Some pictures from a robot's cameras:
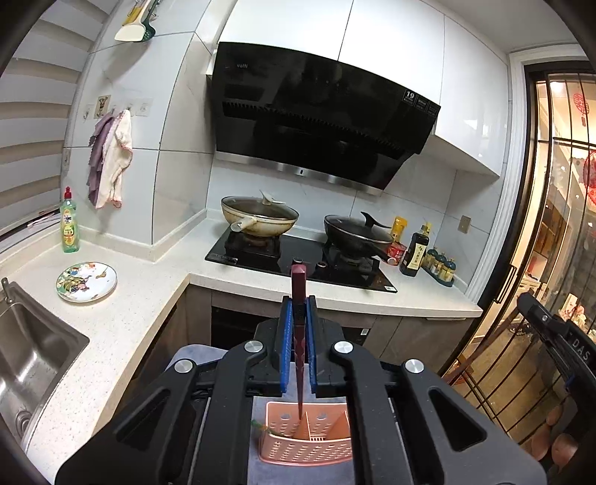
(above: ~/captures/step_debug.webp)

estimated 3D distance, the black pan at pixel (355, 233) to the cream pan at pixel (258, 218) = 37.0 centimeters
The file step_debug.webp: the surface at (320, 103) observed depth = 72.5 centimeters
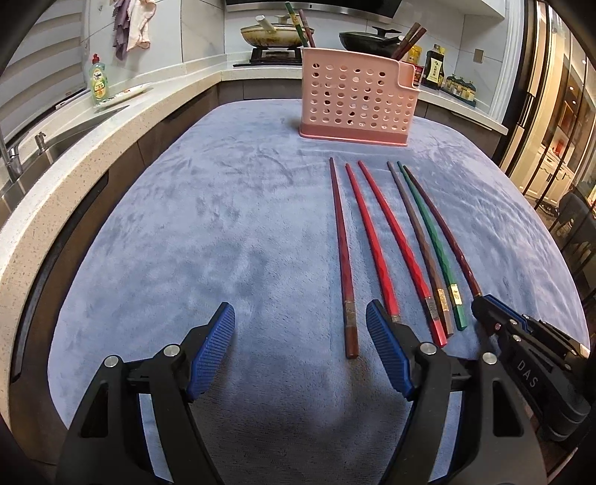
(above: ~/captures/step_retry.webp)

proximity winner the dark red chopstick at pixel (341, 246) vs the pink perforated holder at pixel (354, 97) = the dark red chopstick
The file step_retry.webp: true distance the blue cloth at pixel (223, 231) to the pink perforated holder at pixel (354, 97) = 26.0 centimeters
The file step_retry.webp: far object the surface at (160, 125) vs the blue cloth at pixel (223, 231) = the surface at (160, 125)
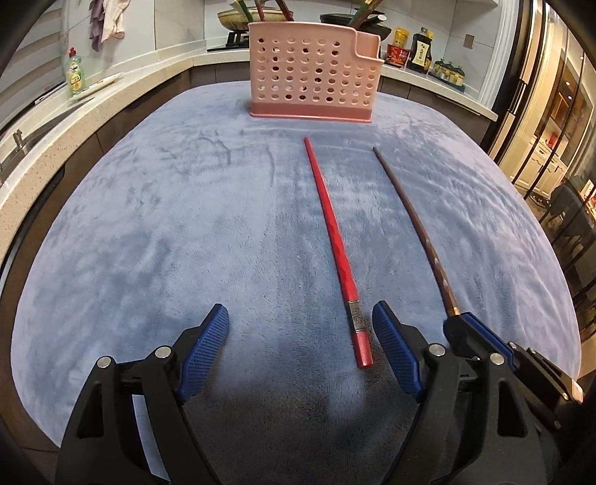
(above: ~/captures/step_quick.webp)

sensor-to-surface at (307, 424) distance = 8.7 centimeters
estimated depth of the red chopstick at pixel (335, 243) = 15.2 centimeters
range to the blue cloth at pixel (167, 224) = 15.8 centimeters
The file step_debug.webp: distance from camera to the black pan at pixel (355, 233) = 86.5 centimeters
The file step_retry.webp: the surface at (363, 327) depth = 13.9 centimeters
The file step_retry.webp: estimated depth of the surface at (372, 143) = 32.3 centimeters
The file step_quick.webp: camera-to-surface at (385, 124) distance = 30.4 centimeters
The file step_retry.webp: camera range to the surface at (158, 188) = 23.2 centimeters
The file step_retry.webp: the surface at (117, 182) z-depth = 25.4 centimeters
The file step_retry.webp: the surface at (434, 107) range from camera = 67.6 centimeters
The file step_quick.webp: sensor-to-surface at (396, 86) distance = 64.3 centimeters
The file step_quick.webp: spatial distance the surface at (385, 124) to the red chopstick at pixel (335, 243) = 26.1 centimeters
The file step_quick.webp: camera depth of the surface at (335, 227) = 16.0 centimeters
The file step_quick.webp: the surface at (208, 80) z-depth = 59.7 centimeters
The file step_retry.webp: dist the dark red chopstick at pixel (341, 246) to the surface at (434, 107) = 88.5 centimeters
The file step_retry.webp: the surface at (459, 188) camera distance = 25.7 centimeters
